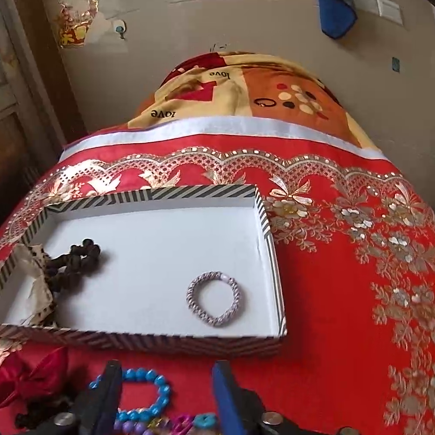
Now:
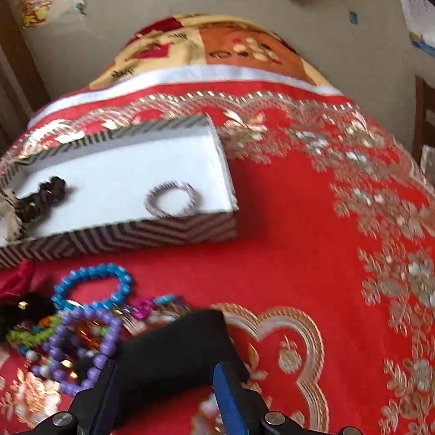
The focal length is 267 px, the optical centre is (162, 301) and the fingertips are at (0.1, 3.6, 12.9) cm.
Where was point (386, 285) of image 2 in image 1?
[407, 403]
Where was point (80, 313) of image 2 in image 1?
[119, 426]
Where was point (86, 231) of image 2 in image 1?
[126, 335]
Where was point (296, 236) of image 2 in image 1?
[335, 352]
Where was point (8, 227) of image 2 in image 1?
[36, 298]
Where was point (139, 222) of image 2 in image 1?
[183, 337]
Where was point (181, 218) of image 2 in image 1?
[227, 338]
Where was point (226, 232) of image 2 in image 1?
[270, 350]
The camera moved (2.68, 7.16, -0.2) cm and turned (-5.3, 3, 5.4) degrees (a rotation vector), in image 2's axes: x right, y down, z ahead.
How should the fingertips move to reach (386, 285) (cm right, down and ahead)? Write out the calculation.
Same point in image 1: (407, 403)
Lens distortion: too large to triangulate
Depth: about 17.2 cm
Right of the camera: about 19.7 cm
Down from the camera: about -1.4 cm
Offset = (right, down, depth) - fingertips = (19.7, -1.4, 17.2) - (0.1, 3.6, 12.9) = (19.6, -5.0, 4.3) cm
Between the fingers? no
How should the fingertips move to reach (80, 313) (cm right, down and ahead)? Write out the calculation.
Same point in image 1: (119, 426)
Lens distortion: too large to triangulate
Depth: about 19.2 cm
Right of the camera: about -6.2 cm
Down from the camera: about 0.9 cm
Offset = (right, down, depth) - fingertips = (-6.2, 0.9, 19.2) - (0.1, 3.6, 12.9) = (-6.3, -2.7, 6.3) cm
Between the fingers? no
